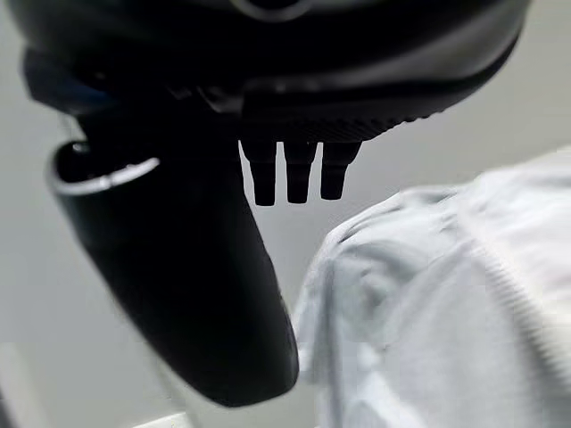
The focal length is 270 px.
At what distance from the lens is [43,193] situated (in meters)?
0.469

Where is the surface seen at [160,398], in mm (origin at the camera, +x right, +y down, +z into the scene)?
(-215, 301, 463)

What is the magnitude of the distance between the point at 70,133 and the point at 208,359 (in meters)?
0.538

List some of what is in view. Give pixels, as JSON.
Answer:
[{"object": "cloth", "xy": [446, 295]}]

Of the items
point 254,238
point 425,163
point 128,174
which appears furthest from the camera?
point 425,163

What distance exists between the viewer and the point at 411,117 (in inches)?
2.51

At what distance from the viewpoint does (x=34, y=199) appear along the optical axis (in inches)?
18.55

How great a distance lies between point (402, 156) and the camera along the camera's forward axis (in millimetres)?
407

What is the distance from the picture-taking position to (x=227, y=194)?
6.0 cm

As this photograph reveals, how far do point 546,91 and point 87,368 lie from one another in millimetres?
858

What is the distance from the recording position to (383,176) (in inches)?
16.14

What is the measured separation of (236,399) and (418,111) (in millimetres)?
98

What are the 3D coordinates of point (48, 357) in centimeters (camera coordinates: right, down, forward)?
(-42.9, 24.3, 48.3)

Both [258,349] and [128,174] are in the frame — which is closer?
[128,174]

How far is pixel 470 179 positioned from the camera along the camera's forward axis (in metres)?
0.396

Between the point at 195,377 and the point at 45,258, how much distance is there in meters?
0.569

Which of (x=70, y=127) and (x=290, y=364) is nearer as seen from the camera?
(x=290, y=364)

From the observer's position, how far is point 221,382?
3.15 inches
